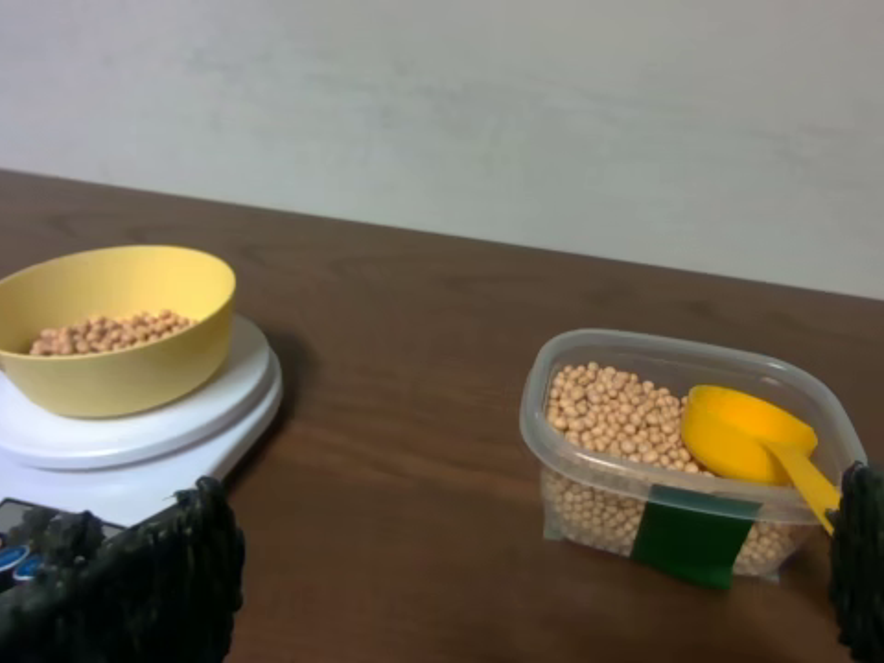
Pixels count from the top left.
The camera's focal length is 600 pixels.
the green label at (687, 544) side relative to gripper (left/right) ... right
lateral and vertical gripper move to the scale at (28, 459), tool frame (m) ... left by 0.238; down by 0.103
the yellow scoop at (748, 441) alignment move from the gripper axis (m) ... right by 0.100; down by 0.088
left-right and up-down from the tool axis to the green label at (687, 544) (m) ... right by 0.074; down by 0.131
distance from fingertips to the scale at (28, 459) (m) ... 0.304
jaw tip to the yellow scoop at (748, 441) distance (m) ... 0.203
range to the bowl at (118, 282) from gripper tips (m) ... 0.350
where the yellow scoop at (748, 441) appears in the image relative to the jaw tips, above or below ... above
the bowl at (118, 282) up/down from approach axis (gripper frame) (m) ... down by 0.048
